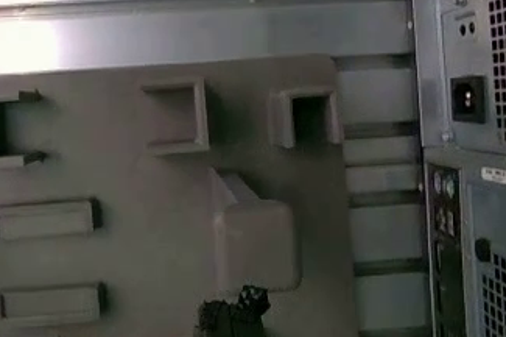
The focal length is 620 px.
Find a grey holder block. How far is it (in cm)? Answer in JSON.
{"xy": [257, 253], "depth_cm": 21.0}
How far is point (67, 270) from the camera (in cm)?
34.4
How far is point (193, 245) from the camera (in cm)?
34.7
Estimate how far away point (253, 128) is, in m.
0.350
